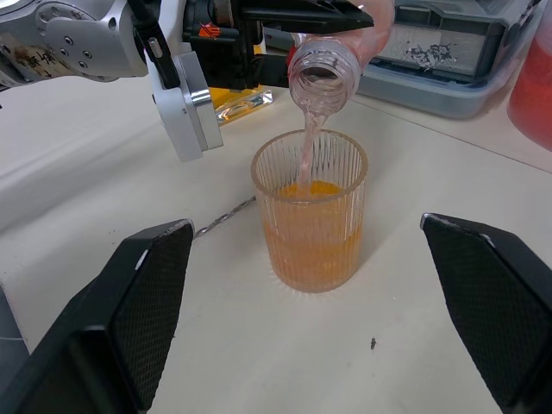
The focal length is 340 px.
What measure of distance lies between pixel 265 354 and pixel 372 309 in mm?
78

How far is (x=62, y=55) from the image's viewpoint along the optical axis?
21.2cm

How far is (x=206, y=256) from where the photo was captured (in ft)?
0.901

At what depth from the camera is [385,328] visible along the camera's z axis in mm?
221

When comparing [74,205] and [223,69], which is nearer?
[223,69]

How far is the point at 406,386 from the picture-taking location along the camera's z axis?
19.5 centimetres

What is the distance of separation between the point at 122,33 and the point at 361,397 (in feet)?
0.826

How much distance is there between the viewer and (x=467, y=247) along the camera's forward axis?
79 mm

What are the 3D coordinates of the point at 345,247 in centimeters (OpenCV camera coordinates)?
(4.4, 2.7, 21.5)

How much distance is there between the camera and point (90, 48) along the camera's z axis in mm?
204

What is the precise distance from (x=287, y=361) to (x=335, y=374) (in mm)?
30

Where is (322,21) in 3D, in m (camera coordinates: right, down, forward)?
(0.025, -0.097, 0.179)

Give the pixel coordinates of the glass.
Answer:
[310,211]

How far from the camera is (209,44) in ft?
0.609

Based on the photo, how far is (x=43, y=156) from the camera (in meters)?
0.396

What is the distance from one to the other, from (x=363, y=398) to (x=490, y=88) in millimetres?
313

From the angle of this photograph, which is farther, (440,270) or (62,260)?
(62,260)
